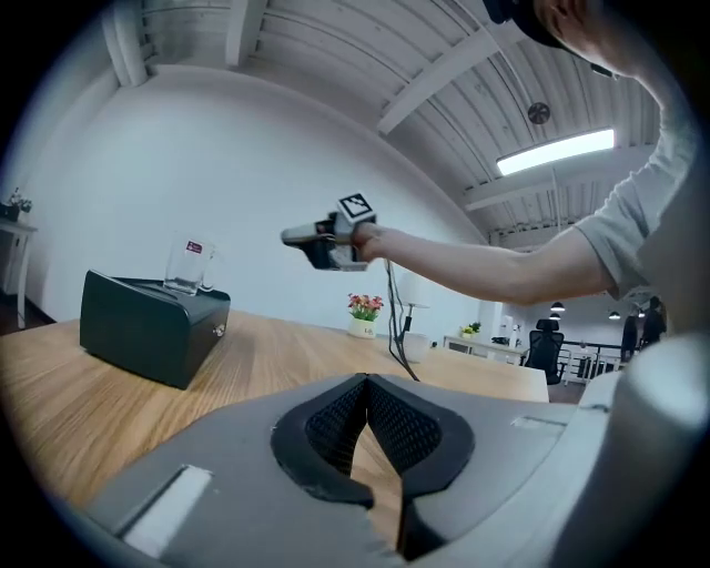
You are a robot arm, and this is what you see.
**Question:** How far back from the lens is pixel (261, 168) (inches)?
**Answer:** Close to 40.1 in.

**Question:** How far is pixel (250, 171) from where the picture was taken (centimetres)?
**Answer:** Its depth is about 98.0 cm.

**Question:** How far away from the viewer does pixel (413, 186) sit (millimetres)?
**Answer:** Close to 1757 mm.

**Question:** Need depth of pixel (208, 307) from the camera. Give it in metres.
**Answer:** Close to 0.186 m.

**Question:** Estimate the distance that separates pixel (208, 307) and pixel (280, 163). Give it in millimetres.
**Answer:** Approximately 1394 mm.

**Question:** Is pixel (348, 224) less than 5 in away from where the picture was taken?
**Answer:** No

